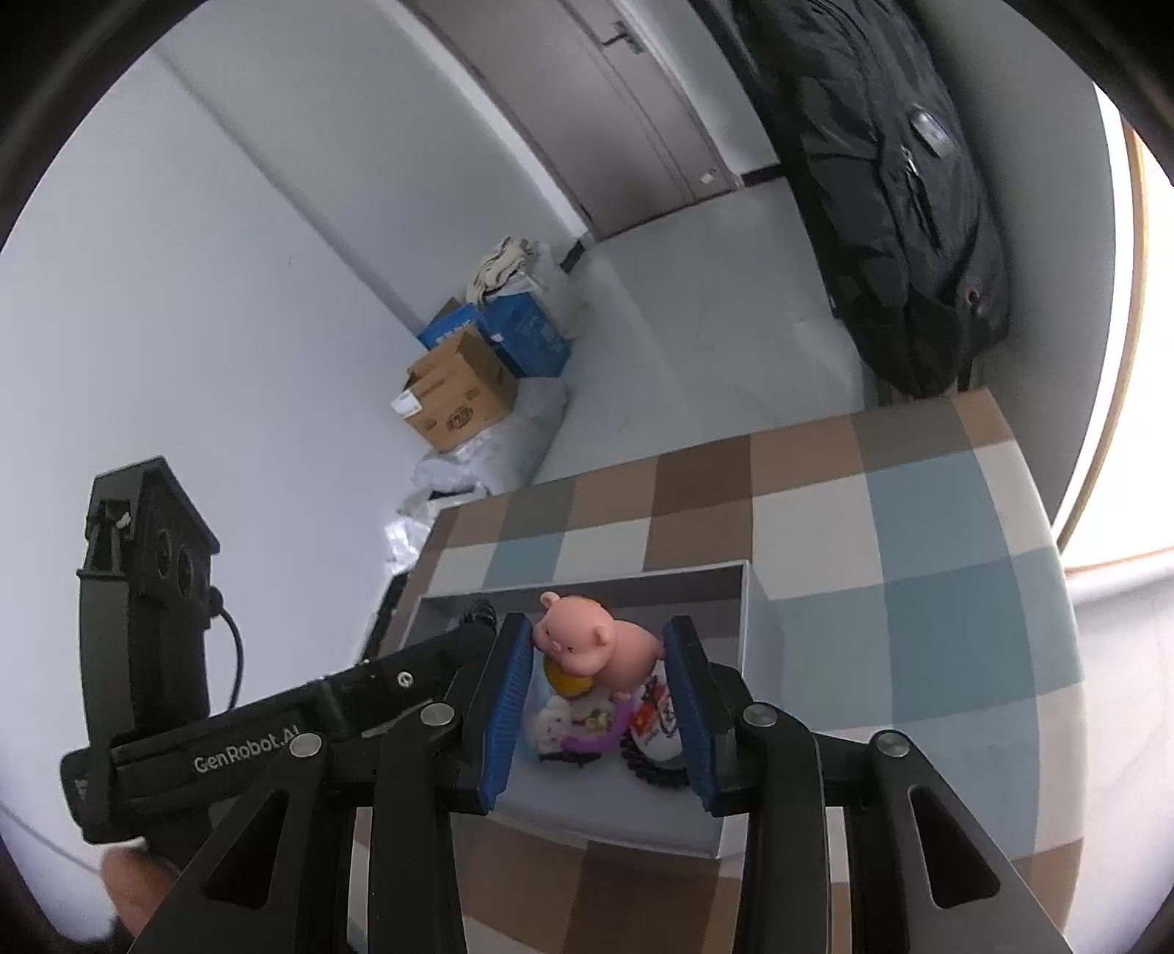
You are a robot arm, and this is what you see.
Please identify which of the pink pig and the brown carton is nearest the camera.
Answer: the pink pig
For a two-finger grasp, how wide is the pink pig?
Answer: 18 millimeters
